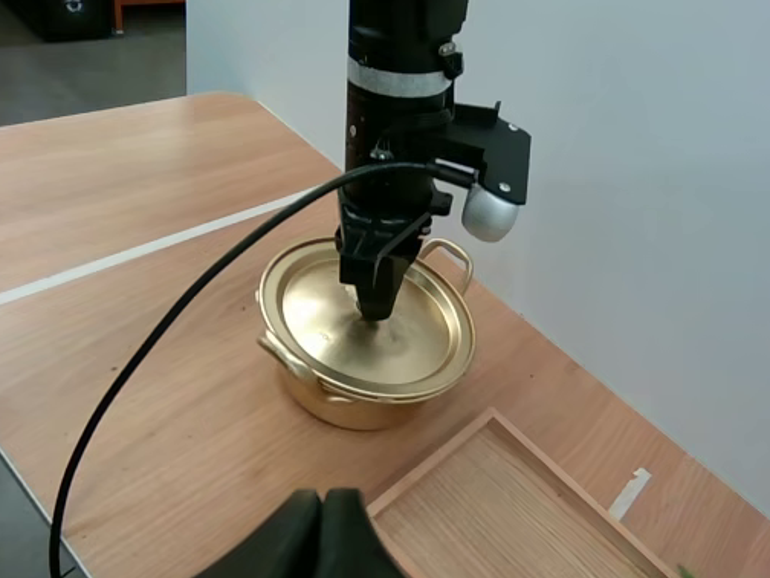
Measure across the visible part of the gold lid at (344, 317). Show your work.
Real size ≈ 16.6 cm
Opposite edges: (258, 296), (472, 349)
Size in pixels = √((472 - 258)² + (349 - 296)²) = 220 px
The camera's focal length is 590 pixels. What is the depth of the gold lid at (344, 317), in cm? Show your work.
Distance = focal length × real size / size in pixels = 590 × 16.6 / 220 = 44.5 cm
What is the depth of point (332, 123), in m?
0.690
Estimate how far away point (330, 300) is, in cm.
45.4
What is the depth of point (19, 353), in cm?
42.9
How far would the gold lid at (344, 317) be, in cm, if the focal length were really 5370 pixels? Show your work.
Distance = focal length × real size / size in pixels = 5370 × 16.6 / 220 = 405.2 cm
